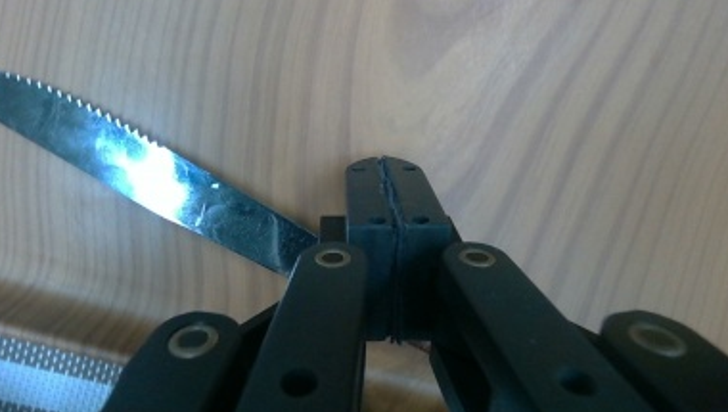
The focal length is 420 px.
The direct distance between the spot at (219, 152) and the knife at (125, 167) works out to 0.9 inches.
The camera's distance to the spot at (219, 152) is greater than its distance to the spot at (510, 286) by 1.4 inches.
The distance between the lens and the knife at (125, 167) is 3.9 inches.
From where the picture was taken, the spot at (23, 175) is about 3.9 inches away.
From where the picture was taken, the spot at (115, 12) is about 3.8 inches away.
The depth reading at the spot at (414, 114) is 4.3 inches.
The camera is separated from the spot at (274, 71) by 4.0 inches.
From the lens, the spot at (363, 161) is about 4.2 inches away.
